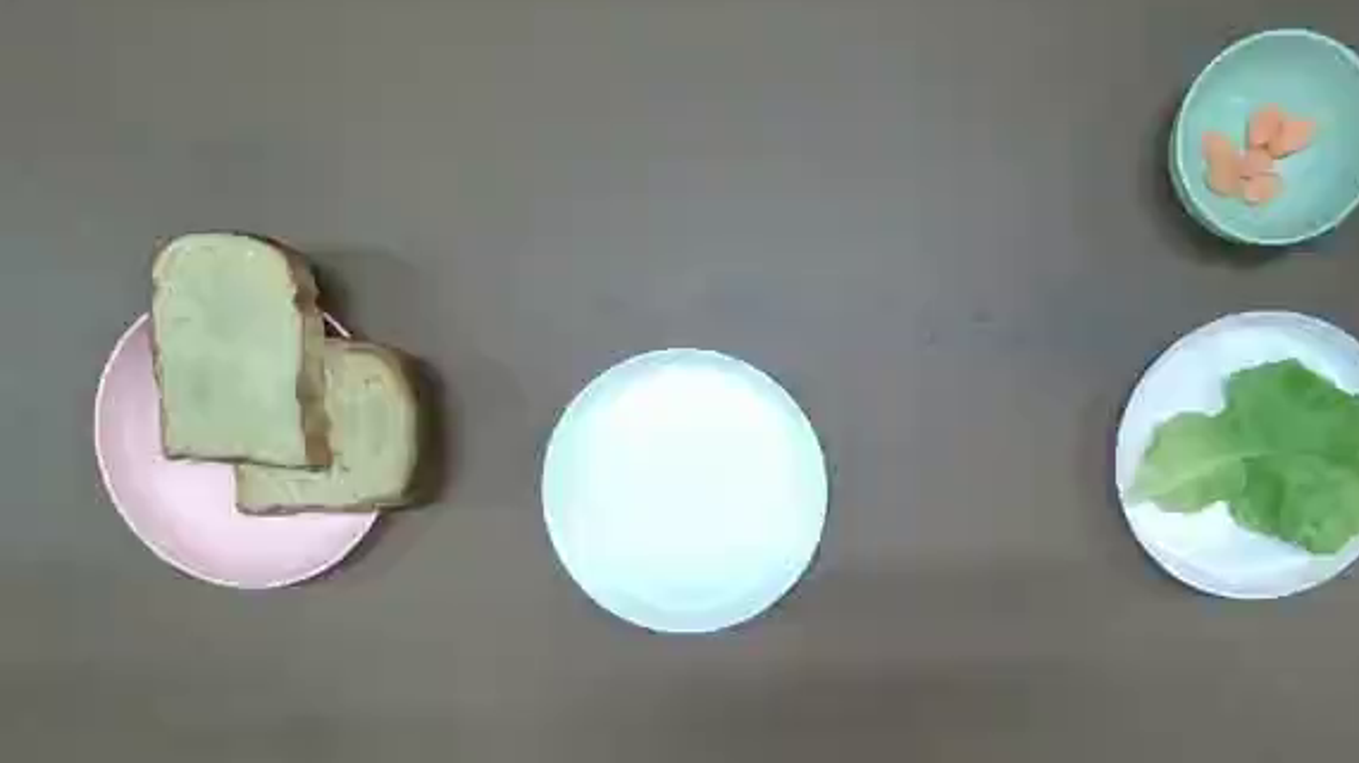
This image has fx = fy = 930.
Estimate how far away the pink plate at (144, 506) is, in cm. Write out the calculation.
True size ≈ 18.3 cm
Opposite edges: (99, 391), (314, 576)
Size in the image = √((314 - 99)² + (576 - 391)²) = 284 px
Depth = focal length × true size / size in the image = 930 × 18.3 / 284 = 59.9 cm
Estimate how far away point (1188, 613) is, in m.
0.62
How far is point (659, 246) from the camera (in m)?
0.60
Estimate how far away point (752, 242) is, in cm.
59.8
